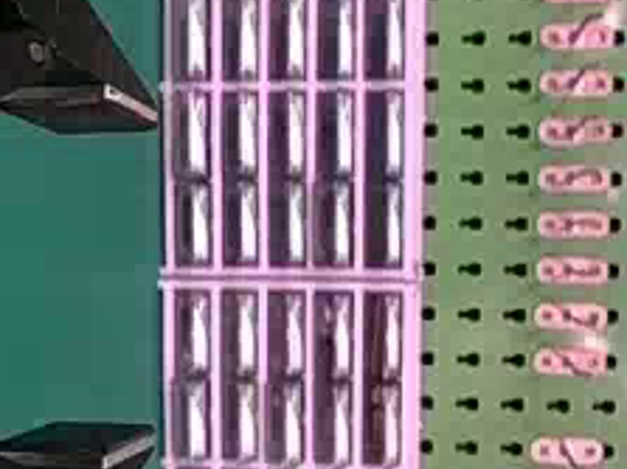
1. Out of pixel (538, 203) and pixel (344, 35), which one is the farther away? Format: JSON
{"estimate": "pixel (538, 203)"}
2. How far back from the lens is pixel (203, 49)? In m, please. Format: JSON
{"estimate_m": 0.546}
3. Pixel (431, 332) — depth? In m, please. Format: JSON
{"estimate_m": 0.652}
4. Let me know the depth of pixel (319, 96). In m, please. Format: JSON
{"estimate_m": 0.534}
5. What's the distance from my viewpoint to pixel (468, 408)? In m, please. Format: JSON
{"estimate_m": 0.663}
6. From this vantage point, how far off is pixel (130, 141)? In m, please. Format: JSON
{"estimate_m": 0.516}
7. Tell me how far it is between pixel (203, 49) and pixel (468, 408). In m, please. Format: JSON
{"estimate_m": 0.457}
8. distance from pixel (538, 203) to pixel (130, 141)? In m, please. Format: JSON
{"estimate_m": 0.400}
